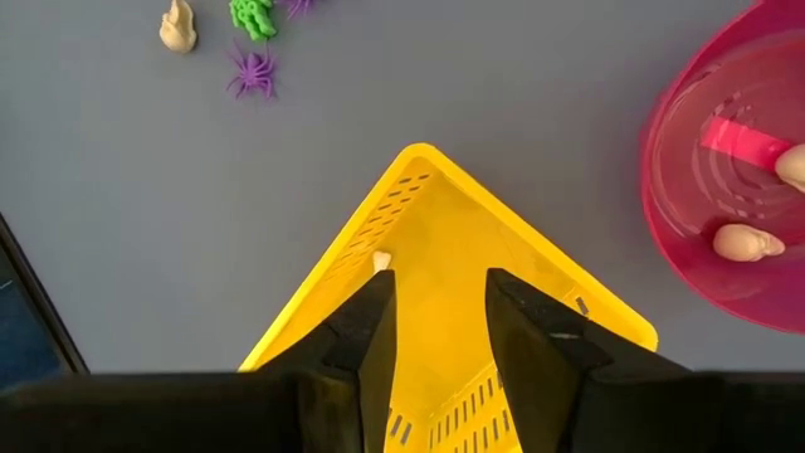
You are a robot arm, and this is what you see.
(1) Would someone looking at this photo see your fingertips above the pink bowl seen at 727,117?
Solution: no
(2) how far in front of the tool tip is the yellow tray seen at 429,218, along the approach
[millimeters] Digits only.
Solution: 98
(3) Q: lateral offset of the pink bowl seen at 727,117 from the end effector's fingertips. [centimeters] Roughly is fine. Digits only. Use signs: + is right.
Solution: +12
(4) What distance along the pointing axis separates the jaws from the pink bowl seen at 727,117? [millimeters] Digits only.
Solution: 73
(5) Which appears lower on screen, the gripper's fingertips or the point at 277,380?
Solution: the point at 277,380
